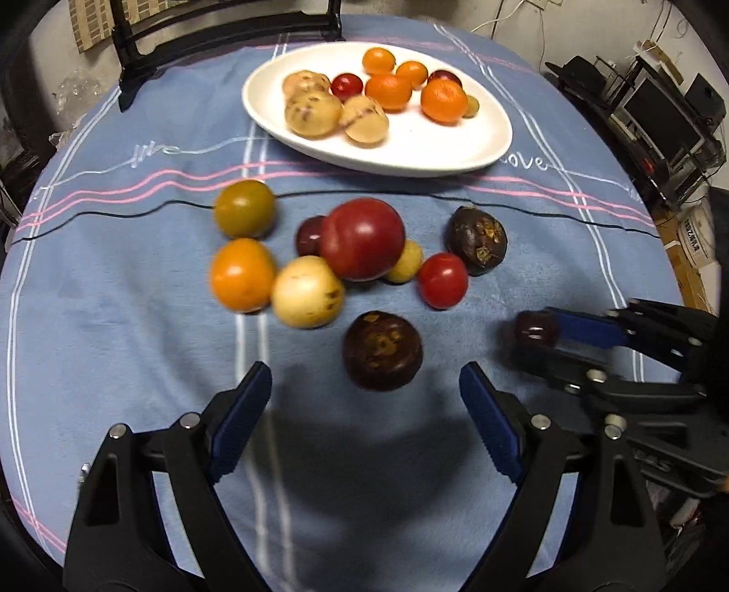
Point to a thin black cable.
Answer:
[570, 214]

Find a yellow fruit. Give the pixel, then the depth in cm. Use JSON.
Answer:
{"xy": [308, 292], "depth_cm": 12.6}

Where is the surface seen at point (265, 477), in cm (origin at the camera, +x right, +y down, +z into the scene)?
(-5.1, 9.8, 11.5)

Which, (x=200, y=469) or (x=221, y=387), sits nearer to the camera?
(x=200, y=469)

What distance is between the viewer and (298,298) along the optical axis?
4.98 inches

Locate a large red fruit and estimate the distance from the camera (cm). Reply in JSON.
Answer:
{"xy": [362, 239], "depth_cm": 12.0}

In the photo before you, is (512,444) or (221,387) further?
(221,387)

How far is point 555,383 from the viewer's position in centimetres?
10.2

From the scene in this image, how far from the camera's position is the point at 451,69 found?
0.252m

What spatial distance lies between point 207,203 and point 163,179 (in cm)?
6.0

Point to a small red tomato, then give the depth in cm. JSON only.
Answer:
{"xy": [443, 280], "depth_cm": 14.7}

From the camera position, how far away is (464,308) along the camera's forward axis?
167 mm

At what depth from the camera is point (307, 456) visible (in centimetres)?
12.3

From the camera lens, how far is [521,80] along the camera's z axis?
1.026ft

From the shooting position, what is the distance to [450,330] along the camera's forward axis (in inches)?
6.31

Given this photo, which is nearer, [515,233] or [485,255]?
[485,255]

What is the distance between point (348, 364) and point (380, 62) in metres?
0.312

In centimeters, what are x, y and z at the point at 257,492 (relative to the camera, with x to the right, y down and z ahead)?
(-5.6, 10.7, 11.0)

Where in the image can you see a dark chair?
(127, 74)

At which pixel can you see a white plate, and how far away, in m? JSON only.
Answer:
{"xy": [410, 155], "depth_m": 0.205}

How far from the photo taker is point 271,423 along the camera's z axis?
129 mm

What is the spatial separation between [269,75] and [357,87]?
0.312 ft

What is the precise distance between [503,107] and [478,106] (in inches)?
2.90
